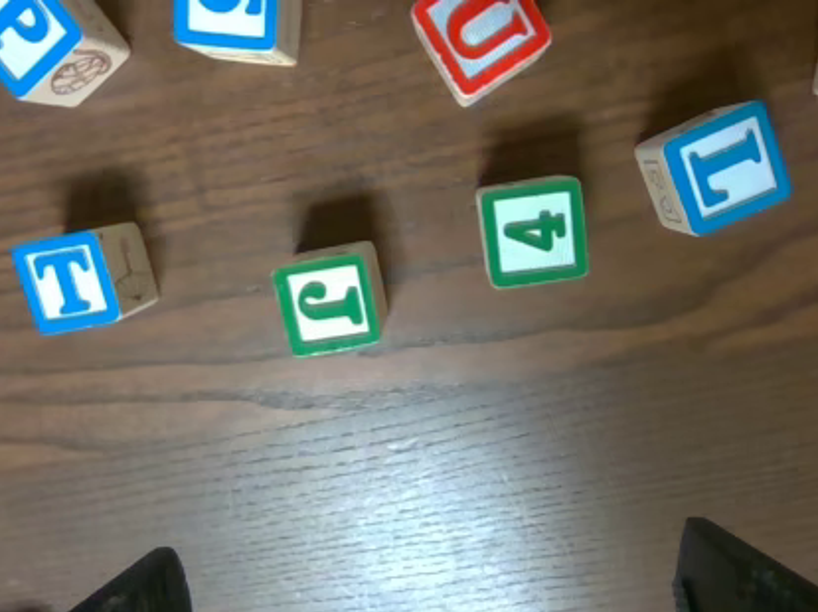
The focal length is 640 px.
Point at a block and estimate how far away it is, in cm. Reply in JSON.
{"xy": [710, 164], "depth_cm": 18.4}
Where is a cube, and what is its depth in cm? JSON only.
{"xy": [87, 277], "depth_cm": 20.5}
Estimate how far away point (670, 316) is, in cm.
22.8
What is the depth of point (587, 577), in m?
0.261
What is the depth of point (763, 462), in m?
0.242
